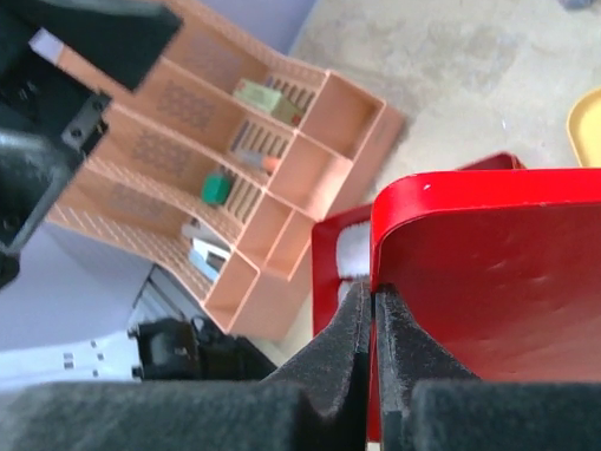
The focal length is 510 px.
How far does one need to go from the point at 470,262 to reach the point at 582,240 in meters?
0.03

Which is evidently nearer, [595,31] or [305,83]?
[595,31]

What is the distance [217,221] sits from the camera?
75.7cm

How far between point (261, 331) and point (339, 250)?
5.43 inches

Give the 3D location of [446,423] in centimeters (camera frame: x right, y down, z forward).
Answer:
(0.9, 1.3, 3.2)

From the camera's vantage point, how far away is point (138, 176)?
76.4 centimetres

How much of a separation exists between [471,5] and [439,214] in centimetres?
58.4

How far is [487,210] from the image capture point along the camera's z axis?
0.12 meters

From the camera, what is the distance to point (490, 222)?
133mm

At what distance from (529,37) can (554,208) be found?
497mm

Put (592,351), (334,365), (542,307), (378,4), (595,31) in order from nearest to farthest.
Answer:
(334,365), (542,307), (592,351), (595,31), (378,4)

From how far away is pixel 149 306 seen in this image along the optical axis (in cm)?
89.3

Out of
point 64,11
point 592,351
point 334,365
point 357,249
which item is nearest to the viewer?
point 334,365

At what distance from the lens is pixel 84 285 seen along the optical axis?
86.1 centimetres

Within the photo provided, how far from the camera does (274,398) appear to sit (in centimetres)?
3.5

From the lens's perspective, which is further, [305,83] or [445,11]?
[305,83]

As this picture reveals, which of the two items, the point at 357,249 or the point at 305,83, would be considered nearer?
the point at 357,249

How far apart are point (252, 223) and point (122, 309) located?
0.40m

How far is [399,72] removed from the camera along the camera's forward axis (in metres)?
0.66

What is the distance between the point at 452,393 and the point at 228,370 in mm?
639

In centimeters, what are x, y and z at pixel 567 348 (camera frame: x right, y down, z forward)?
(11.1, 5.2, 19.9)

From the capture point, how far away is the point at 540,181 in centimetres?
12.6

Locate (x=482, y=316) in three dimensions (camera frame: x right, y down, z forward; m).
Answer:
(0.064, 0.032, 0.172)
